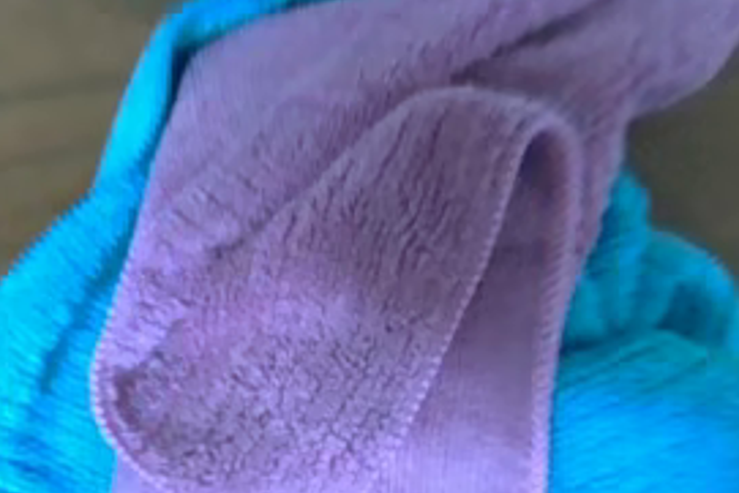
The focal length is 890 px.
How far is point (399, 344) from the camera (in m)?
0.192
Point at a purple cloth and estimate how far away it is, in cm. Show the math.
Location: (391, 153)
Opposite edges: (129, 261), (547, 404)
Span in the image = sqrt((547 - 129)**2 + (404 - 261)**2) = 442 px
Physical span ~ 10.2 cm
Depth = focal length * physical span / span in the image = 890 * 10.2 / 442 = 20.5 cm
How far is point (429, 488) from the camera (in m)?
0.198
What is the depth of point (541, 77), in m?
0.210
